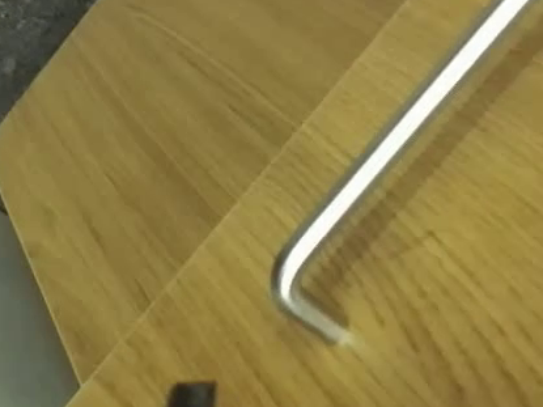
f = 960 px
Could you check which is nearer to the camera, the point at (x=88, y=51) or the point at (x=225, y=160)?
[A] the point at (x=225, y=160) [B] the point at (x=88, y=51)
A

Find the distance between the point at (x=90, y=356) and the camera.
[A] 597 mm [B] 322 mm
A

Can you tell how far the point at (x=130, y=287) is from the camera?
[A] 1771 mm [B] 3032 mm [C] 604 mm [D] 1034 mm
C

